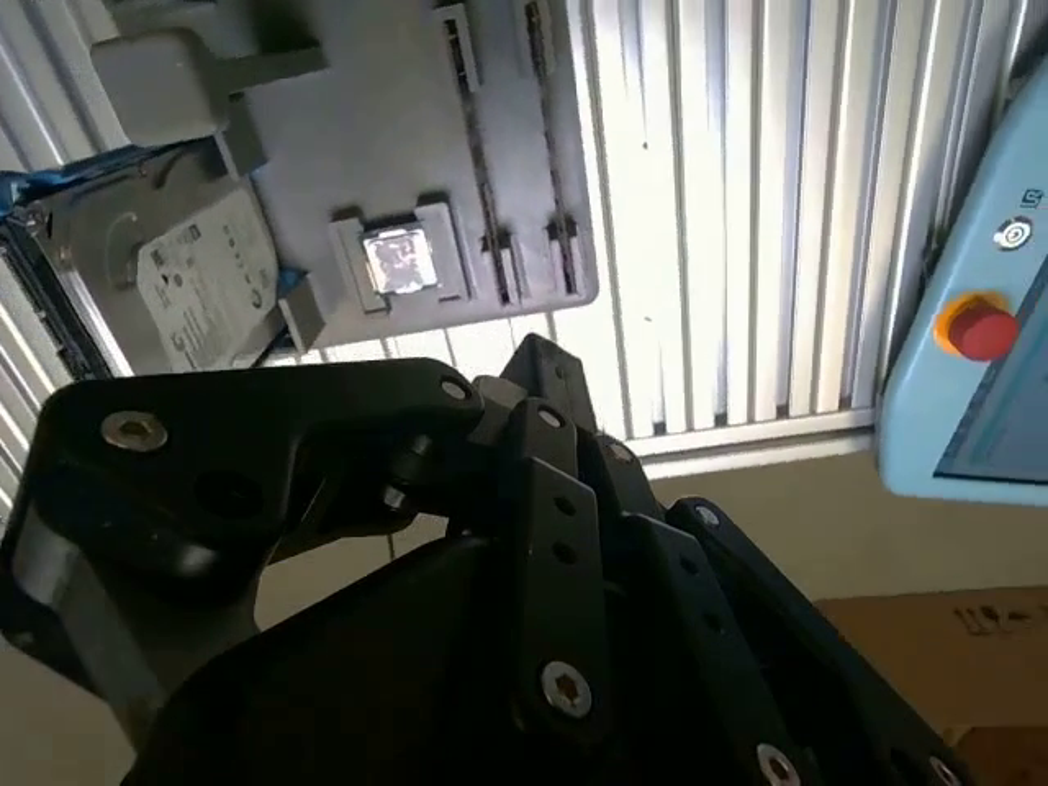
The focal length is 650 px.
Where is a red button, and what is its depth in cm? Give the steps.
Position in the image: (984, 331)
Edge pixels: (967, 358), (996, 306)
Size in the image = √((996 - 967)² + (358 - 306)²) = 60 px
Physical size ≈ 2.9 cm
Distance = focal length · physical size / size in the image = 650 · 2.9 / 60 = 31.4 cm
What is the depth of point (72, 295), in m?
0.21
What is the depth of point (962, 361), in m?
0.36
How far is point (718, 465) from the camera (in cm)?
43.8
